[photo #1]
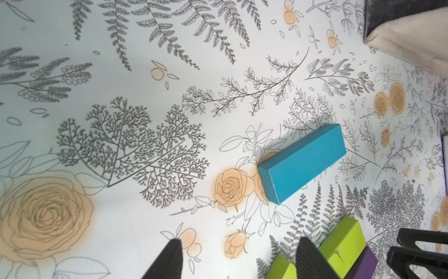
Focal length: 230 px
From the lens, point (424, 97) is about 312 mm away.
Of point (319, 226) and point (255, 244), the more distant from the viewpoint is point (319, 226).
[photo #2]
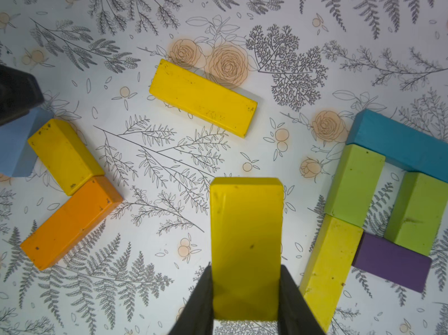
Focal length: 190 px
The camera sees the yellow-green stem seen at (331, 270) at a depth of 148 mm.
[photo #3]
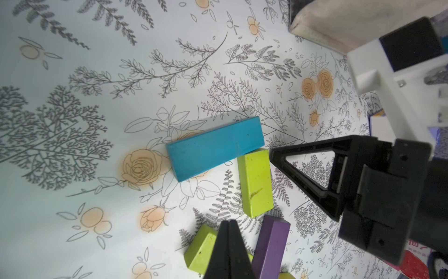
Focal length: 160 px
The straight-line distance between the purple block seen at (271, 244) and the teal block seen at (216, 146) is 118 mm.
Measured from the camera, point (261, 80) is 173 mm away.
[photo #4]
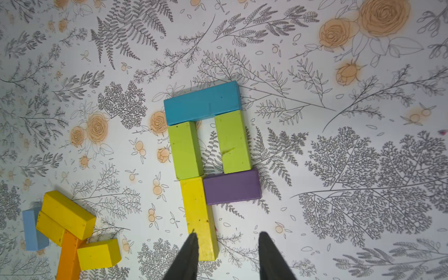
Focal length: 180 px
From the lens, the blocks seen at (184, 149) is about 202 mm away.
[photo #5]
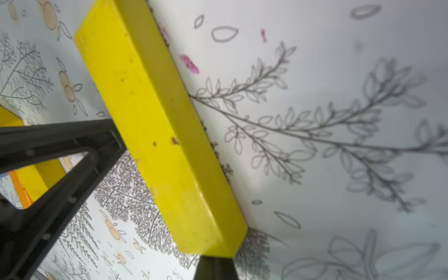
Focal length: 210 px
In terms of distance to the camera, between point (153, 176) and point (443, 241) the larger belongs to point (153, 176).
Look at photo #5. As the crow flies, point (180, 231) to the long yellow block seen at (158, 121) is 42 mm.
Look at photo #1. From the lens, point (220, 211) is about 167 mm away.
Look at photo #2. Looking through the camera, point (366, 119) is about 146 mm away.
